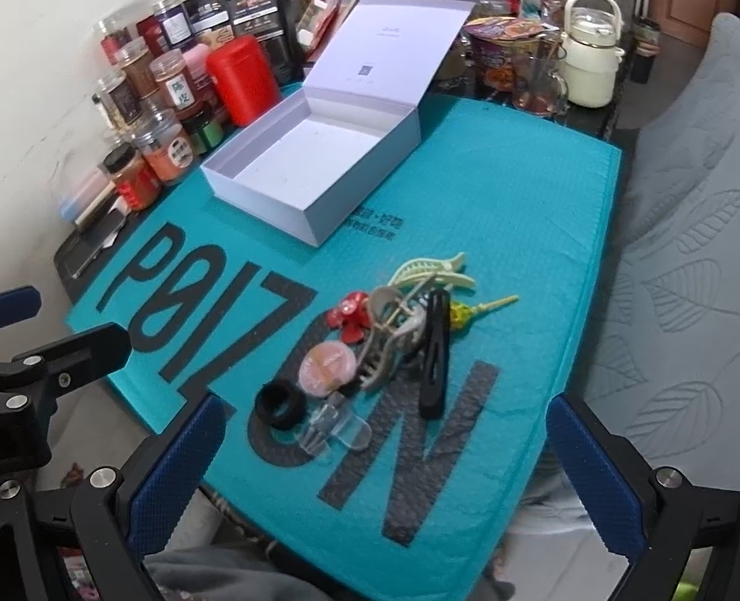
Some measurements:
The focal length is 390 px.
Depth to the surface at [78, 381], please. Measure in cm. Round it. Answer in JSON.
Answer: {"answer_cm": 11}
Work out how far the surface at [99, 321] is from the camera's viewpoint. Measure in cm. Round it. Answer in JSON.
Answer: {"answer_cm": 45}
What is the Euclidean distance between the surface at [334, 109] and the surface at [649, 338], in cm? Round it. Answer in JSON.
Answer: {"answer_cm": 55}
